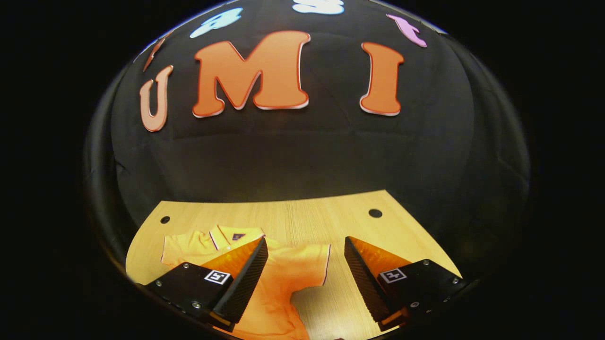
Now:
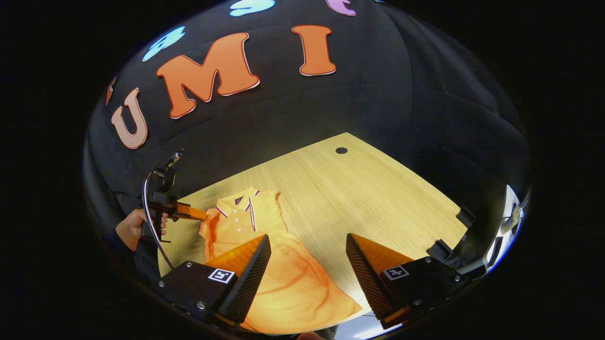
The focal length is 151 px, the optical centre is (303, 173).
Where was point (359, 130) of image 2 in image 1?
[399, 190]
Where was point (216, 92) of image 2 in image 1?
[251, 100]
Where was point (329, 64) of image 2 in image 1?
[394, 102]
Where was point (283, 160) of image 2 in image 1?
[305, 205]
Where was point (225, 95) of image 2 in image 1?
[261, 107]
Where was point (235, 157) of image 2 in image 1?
[250, 185]
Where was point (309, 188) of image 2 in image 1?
[324, 253]
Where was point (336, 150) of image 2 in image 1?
[370, 211]
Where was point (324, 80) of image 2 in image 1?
[381, 123]
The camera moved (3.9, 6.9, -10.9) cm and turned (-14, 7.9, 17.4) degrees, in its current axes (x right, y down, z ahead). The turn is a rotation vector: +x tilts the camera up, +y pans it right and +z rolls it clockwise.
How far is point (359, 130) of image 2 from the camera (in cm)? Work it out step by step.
Match in image 1: (399, 190)
Lens distortion: too large to triangulate
Depth by eye: about 75.5 cm
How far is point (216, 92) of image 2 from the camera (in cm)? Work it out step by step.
Match in image 1: (251, 100)
Lens distortion: too large to triangulate
Depth by eye: about 37.9 cm
